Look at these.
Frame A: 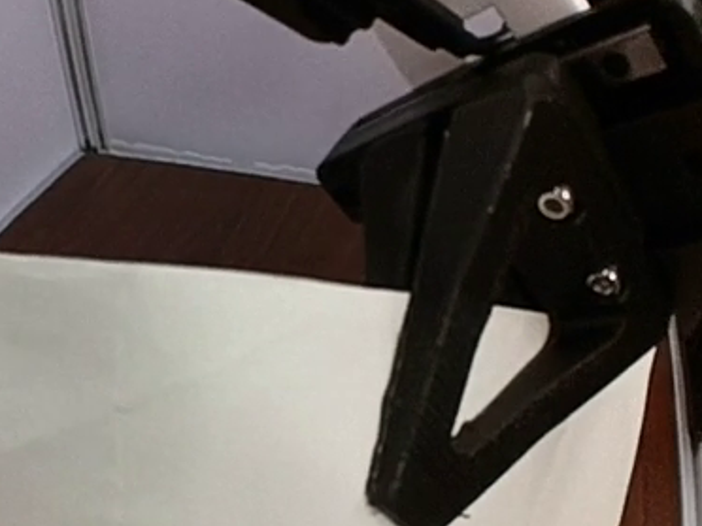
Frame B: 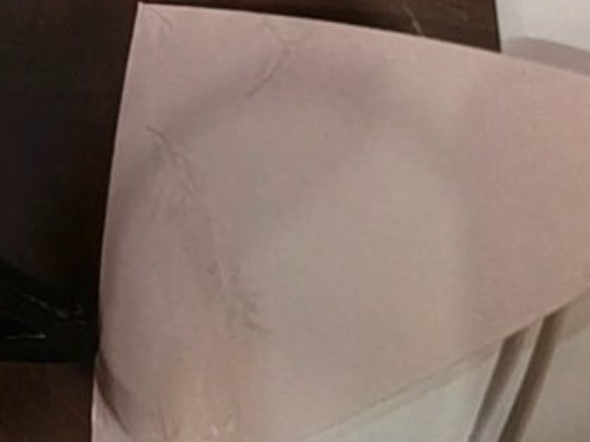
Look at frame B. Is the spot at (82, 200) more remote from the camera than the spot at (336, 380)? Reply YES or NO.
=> YES
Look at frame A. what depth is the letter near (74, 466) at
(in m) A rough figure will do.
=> Maybe 0.07 m.
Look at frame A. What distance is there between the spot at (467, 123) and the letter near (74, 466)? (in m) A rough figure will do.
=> Straight line: 0.09 m.
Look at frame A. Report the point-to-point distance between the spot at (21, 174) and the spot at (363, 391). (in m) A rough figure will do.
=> Roughly 0.74 m.
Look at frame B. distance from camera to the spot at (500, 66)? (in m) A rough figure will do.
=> Estimated at 0.07 m.
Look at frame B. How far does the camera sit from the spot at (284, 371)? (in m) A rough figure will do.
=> Depth: 0.10 m.
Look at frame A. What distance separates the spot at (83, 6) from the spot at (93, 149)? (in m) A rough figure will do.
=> roughly 0.20 m
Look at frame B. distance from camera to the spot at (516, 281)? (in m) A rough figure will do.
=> 0.07 m or so.
